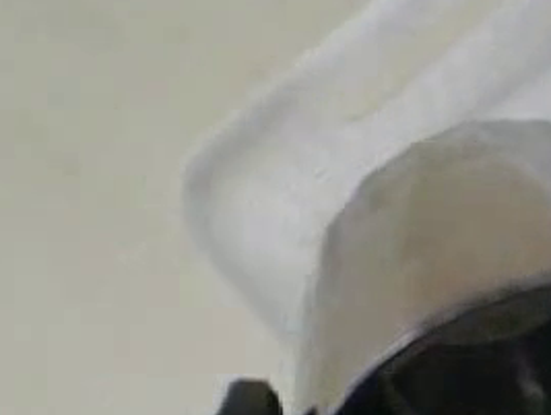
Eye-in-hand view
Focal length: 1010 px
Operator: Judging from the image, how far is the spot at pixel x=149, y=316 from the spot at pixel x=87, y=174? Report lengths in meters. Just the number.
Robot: 0.052
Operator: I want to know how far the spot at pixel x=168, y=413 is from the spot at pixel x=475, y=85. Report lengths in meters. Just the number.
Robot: 0.136
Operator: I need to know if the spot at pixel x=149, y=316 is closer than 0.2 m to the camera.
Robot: No.
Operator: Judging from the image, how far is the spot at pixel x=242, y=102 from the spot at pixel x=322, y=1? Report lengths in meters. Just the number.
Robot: 0.041
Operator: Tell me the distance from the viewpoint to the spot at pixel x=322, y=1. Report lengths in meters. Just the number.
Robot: 0.323
